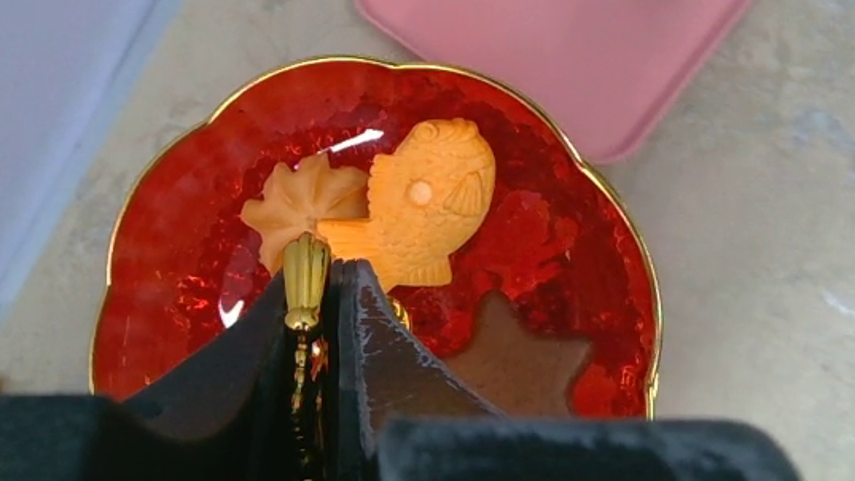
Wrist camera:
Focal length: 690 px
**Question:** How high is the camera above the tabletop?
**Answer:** 433 mm

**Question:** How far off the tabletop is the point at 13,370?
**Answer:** 0 mm

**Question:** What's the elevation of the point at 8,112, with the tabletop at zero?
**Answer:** 53 mm

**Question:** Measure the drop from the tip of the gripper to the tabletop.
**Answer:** 288 mm

